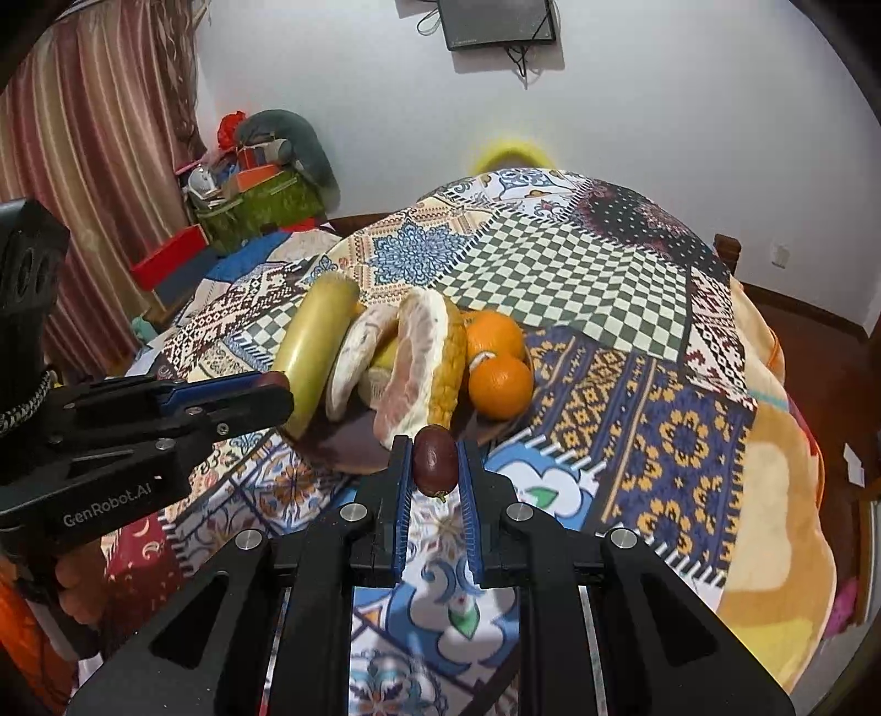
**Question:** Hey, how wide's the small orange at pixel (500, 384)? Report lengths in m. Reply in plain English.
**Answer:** My estimate is 0.036 m.

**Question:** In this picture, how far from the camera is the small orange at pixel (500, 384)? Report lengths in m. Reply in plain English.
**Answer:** Estimated at 0.183 m.

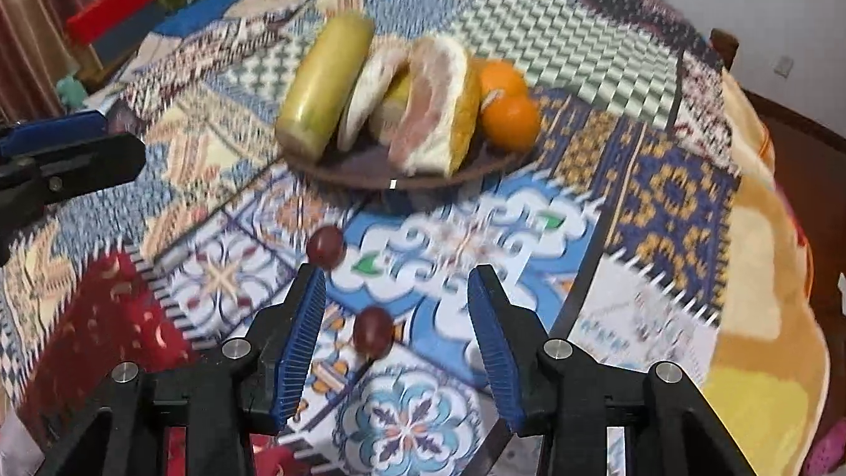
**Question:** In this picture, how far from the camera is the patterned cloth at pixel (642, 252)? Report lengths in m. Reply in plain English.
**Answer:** Estimated at 0.187 m.

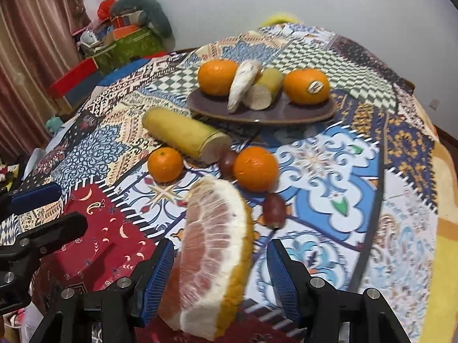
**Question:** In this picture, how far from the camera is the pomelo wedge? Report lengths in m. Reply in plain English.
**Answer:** Estimated at 0.099 m.

